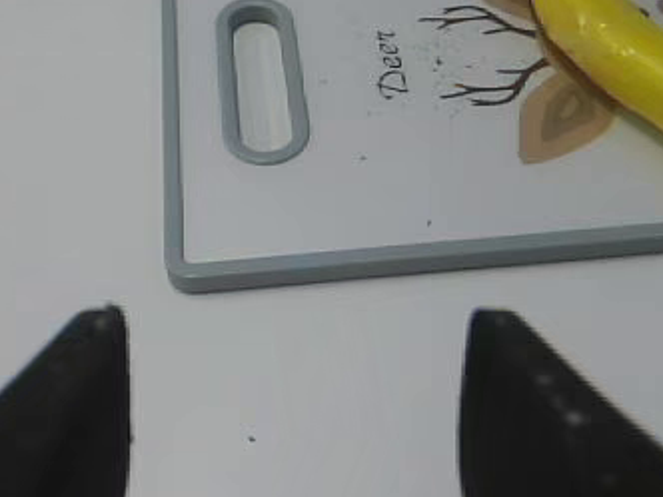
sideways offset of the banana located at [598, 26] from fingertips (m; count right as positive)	0.142
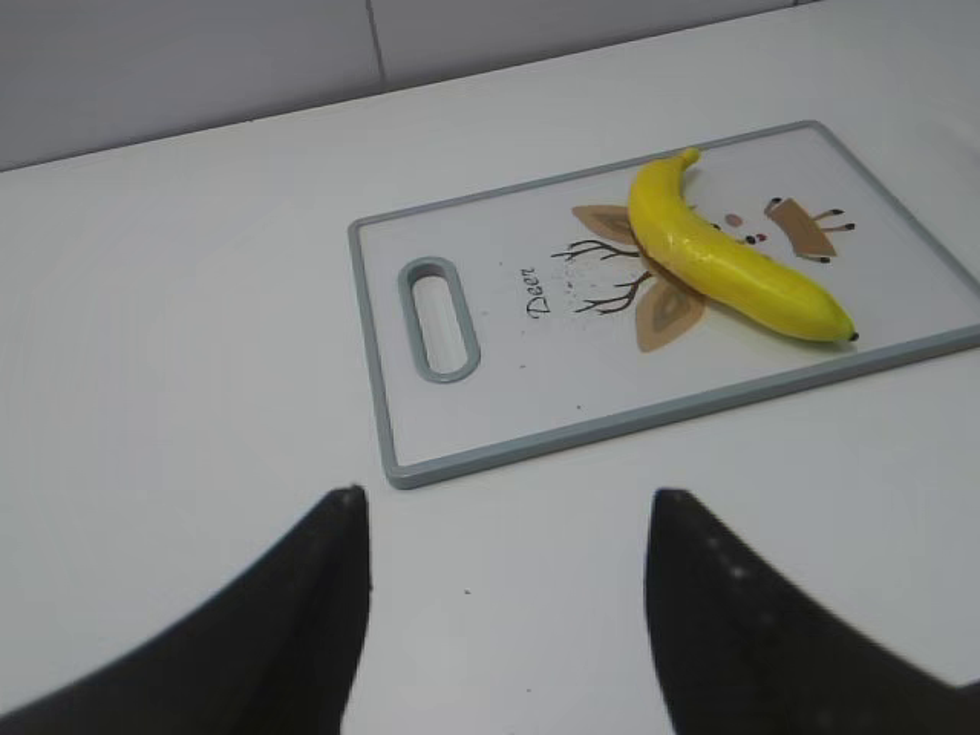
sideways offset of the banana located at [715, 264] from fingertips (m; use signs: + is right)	0.125
